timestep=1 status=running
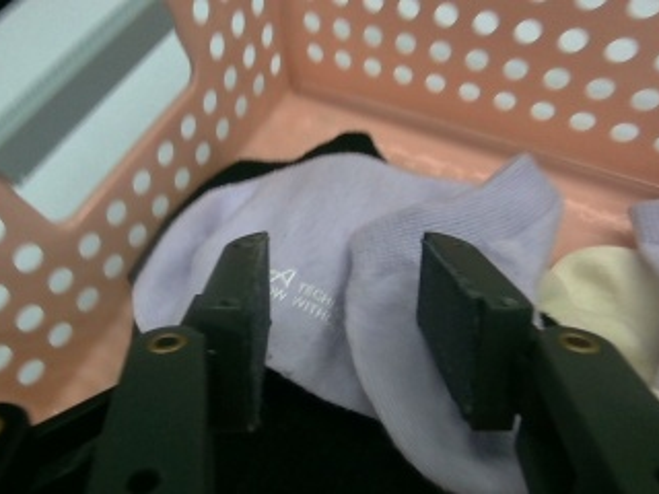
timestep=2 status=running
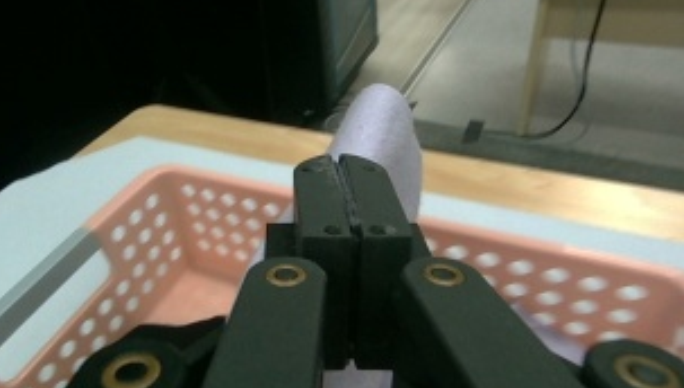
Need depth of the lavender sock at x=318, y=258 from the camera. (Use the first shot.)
12.9cm, roughly.

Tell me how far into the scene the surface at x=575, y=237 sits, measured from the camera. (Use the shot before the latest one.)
The surface at x=575, y=237 sits about 17.4cm away.

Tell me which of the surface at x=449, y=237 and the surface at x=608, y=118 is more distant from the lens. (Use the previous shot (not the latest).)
The surface at x=608, y=118 is deeper.

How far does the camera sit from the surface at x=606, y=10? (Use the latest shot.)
Approximately 121.7cm.

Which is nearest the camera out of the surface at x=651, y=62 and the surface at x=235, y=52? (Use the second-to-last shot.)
It's the surface at x=651, y=62.

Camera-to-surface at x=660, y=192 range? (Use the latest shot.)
39.9cm.

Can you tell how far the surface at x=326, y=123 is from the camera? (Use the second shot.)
Approximately 162.3cm.

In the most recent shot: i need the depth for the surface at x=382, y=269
8.1cm from the camera.

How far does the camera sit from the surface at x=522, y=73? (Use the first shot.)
I'd say 17.1cm.

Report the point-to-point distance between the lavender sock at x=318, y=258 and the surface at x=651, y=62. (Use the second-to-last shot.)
The distance is about 12.6cm.

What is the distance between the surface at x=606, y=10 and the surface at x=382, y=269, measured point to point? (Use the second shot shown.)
Roughly 137.4cm.

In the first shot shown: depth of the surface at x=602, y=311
Roughly 15.5cm.

